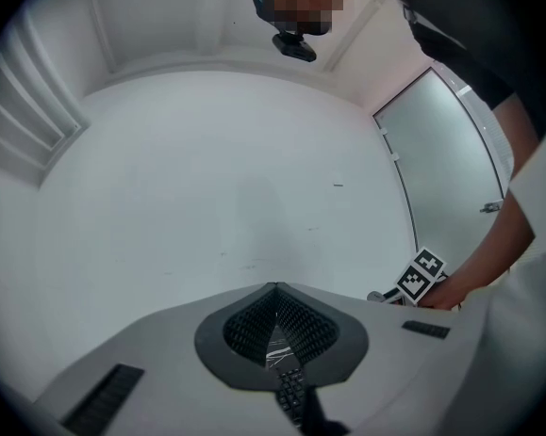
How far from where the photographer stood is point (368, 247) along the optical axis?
904mm

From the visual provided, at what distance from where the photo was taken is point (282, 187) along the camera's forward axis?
77.7cm

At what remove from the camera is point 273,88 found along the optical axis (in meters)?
0.90

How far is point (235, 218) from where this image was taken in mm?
676

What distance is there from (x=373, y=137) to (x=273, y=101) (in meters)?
1.10

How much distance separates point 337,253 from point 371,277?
391mm

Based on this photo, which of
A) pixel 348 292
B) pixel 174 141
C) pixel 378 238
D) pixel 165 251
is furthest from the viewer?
pixel 378 238

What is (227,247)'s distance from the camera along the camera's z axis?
645 mm

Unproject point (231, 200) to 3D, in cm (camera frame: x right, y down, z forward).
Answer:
(-20.5, -8.8, 68.4)

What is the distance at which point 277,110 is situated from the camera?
86.3 cm

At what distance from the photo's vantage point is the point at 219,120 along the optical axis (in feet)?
2.38

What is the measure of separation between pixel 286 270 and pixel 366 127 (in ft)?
5.25

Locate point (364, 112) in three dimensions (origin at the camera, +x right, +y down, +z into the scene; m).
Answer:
(1.057, -1.229, 1.248)

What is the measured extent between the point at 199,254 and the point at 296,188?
24.18 inches

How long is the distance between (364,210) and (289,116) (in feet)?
2.89

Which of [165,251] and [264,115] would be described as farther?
[264,115]

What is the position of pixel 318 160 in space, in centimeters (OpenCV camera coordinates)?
(30.2, -38.6, 88.7)

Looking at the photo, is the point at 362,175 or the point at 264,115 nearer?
the point at 264,115

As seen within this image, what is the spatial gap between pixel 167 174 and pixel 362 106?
6.800 feet

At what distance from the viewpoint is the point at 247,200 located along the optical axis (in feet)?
2.32

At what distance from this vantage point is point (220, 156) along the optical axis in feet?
2.29

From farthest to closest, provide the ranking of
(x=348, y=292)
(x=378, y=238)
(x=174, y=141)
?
(x=378, y=238) → (x=348, y=292) → (x=174, y=141)
